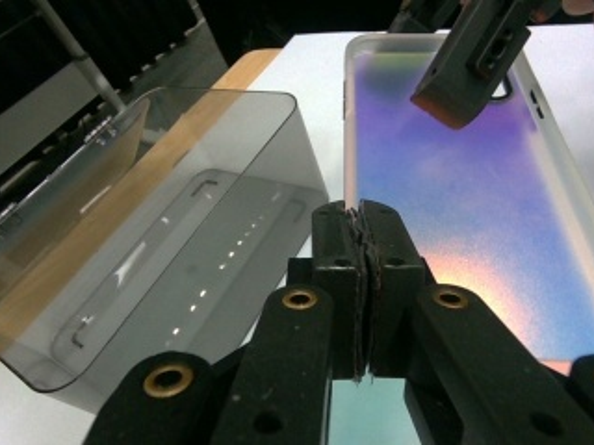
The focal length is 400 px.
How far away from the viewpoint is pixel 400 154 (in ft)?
0.43

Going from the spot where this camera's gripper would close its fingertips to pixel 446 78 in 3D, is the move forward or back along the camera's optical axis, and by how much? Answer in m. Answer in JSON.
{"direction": "forward", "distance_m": 0.021}

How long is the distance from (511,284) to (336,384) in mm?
172

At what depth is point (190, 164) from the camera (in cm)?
43.6

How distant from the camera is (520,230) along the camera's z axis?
108 mm

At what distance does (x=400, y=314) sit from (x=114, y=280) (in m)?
0.35

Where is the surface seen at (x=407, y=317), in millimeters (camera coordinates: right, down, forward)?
(21, 18, 76)

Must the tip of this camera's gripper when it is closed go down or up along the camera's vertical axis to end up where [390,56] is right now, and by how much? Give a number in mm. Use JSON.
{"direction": "up", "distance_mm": 81}

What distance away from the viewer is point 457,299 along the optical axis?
0.07 m

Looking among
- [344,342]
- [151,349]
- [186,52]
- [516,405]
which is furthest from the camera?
[186,52]

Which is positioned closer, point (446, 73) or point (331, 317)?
point (331, 317)

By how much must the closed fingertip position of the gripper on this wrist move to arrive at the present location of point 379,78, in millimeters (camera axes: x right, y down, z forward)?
(20, -67, 53)

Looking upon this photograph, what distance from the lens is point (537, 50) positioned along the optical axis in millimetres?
402

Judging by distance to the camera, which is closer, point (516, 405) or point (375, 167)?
point (516, 405)

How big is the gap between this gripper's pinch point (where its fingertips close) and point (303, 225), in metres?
0.21

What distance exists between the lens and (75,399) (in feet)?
0.64

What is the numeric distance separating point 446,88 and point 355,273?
0.09m

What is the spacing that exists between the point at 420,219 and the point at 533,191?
37 millimetres

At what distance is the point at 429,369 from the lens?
0.220ft

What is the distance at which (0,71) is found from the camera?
152.9cm

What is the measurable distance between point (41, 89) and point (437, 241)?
1.84m

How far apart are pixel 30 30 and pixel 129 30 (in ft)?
2.16

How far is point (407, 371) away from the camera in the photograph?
0.08 m

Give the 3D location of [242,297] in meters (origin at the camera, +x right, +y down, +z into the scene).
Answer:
(-0.037, 0.051, 0.274)

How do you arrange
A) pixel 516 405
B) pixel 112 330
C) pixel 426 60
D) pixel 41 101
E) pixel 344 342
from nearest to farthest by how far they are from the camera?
pixel 516 405, pixel 344 342, pixel 426 60, pixel 112 330, pixel 41 101

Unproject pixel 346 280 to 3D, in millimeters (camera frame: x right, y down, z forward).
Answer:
(10, 11, 77)

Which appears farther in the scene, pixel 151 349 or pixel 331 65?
pixel 331 65
